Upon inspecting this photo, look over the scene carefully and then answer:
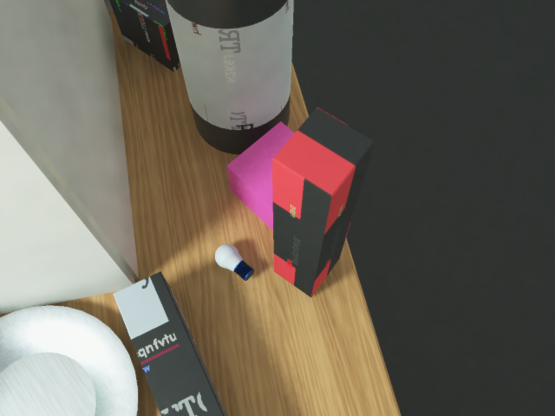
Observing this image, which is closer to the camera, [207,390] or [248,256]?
[207,390]

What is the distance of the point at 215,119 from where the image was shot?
440 mm

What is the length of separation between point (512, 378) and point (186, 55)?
2.958 ft

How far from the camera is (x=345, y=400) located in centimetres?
39.6

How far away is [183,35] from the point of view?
366mm

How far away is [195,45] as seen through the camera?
0.37 metres

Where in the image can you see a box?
[316, 197]

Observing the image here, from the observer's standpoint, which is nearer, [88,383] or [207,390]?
[207,390]

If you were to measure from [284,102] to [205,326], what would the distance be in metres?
0.19

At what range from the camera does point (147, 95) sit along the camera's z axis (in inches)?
20.13

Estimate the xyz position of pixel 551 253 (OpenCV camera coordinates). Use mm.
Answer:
(558, 93, 1110)

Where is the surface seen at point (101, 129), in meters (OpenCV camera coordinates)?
(-0.129, -0.057, 0.398)

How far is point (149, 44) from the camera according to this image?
0.51 m

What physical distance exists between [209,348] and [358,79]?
1.01 meters

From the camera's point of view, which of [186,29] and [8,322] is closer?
[186,29]

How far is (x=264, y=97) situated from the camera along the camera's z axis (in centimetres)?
41.9

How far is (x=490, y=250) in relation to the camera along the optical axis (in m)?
1.11

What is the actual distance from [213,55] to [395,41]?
1.08m
